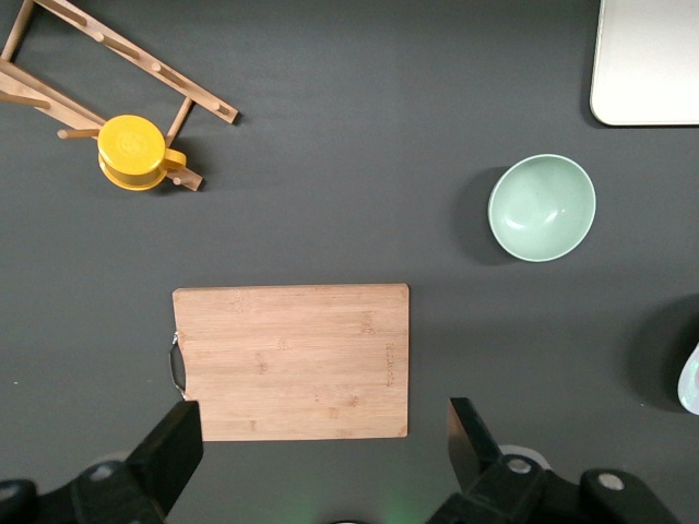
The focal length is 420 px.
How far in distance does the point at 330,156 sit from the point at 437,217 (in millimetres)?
167

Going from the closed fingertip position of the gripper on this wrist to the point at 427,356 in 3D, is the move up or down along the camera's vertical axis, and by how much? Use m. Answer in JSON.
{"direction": "down", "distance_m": 0.070}

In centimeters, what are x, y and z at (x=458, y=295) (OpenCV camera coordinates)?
(15.1, 4.1, 60.5)

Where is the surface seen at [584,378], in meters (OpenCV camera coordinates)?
(0.350, 0.169, 0.634)

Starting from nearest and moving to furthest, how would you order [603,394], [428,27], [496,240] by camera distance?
[428,27] → [496,240] → [603,394]

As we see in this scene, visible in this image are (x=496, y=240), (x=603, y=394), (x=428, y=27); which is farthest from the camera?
(x=603, y=394)

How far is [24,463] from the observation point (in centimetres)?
66.0

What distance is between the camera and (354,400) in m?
0.627

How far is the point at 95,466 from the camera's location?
0.106m

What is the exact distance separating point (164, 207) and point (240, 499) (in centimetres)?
47.3

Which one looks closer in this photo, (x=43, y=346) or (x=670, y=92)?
(x=670, y=92)

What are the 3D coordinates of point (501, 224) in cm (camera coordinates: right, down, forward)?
(20.1, -5.7, 56.8)

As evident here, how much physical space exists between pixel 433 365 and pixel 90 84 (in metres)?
0.602

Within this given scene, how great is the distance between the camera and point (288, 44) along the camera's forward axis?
0.533 metres

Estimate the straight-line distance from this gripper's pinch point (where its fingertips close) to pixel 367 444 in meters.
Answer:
0.538

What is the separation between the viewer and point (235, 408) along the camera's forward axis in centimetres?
63.0

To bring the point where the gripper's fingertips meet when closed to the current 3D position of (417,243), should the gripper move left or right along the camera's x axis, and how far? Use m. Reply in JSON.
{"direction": "right", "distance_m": 0.101}

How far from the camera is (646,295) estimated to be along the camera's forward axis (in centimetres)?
60.7

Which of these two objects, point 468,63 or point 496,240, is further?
point 496,240

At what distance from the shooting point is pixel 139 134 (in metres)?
0.461

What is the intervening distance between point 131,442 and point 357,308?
16.39 inches

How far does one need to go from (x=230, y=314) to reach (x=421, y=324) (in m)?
0.272

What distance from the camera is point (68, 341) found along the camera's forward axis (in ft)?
2.023

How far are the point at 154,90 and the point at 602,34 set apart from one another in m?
0.574

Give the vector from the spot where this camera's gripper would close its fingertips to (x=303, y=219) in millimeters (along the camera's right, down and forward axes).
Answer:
(-58, -126, 417)

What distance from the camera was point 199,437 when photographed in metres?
0.149
